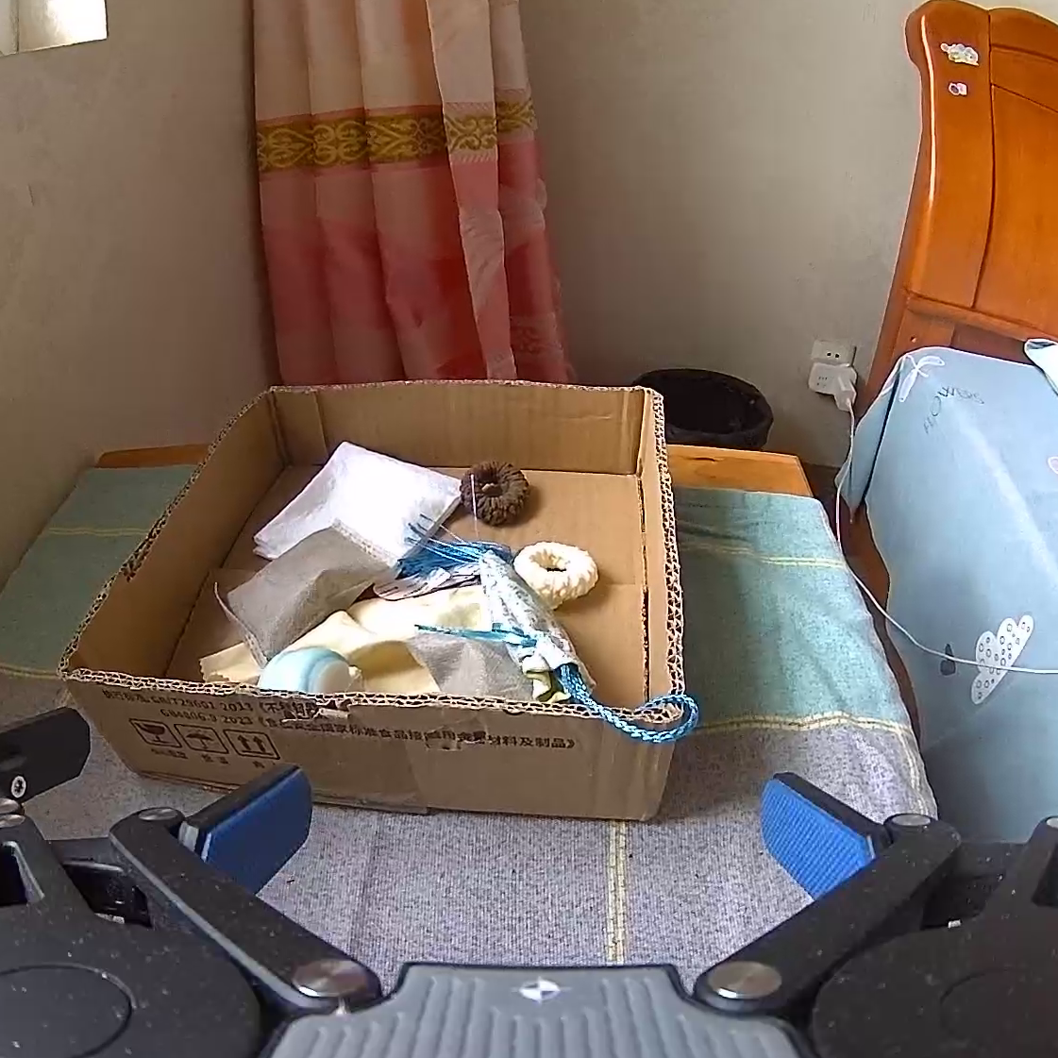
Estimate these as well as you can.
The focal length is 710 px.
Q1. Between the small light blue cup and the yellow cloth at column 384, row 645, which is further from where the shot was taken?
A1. The yellow cloth

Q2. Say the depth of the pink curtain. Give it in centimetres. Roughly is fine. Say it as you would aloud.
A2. Sixty-nine centimetres

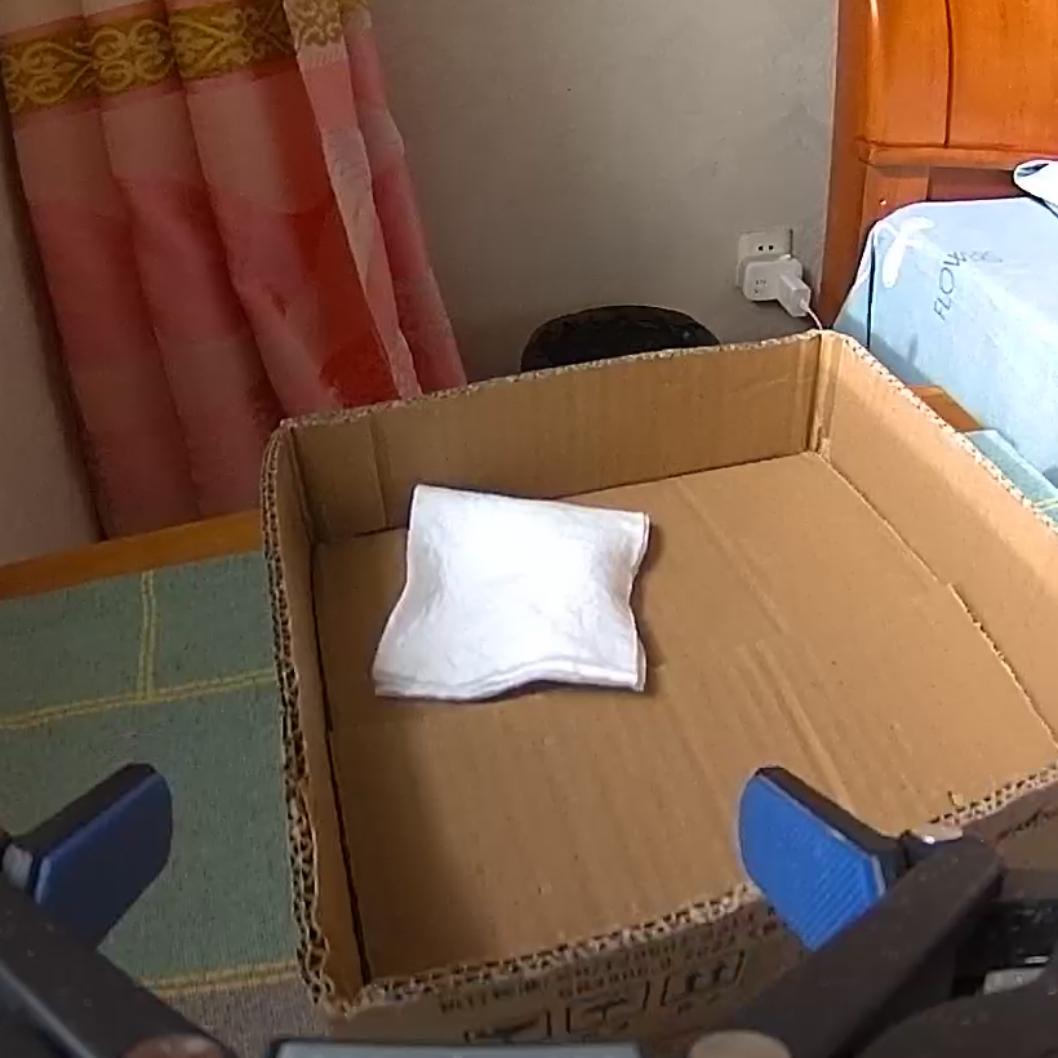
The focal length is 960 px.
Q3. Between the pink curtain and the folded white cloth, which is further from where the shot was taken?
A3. The pink curtain

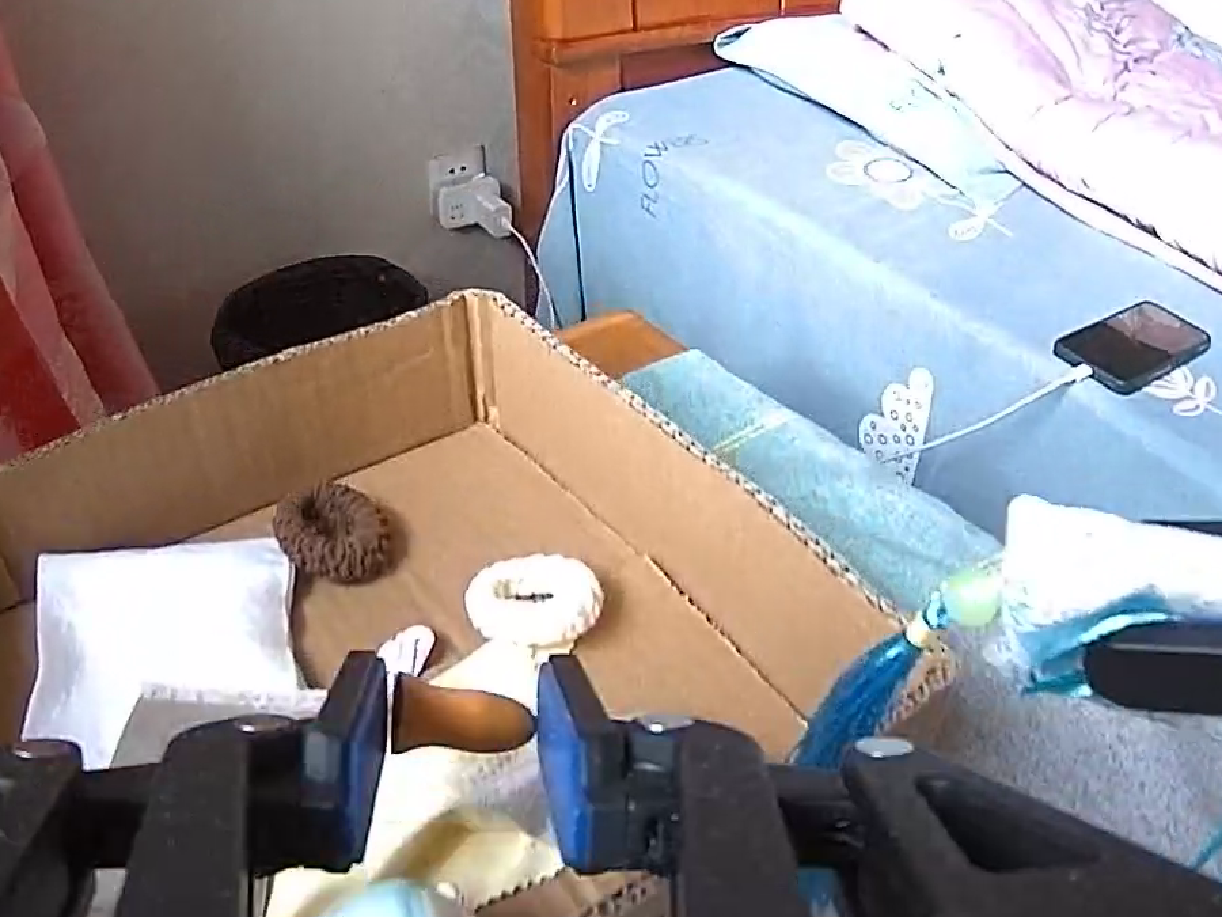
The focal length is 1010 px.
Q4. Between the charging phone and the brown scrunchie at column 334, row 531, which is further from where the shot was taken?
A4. The charging phone

